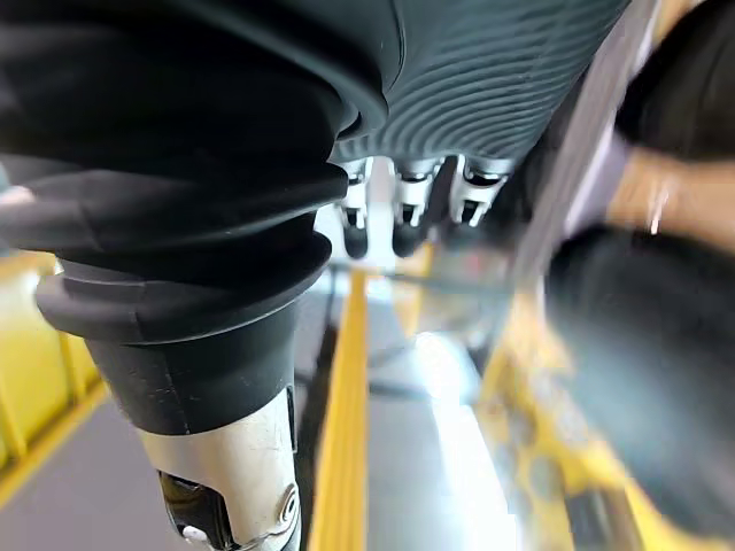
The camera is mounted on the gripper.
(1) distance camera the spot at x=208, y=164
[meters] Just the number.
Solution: 0.050
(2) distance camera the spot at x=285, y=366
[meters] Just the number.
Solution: 0.083
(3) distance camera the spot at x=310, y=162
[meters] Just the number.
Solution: 0.061
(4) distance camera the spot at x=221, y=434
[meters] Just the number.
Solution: 0.075
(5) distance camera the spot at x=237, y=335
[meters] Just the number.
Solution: 0.067
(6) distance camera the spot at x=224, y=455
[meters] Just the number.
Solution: 0.077
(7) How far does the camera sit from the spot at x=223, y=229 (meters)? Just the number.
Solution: 0.053
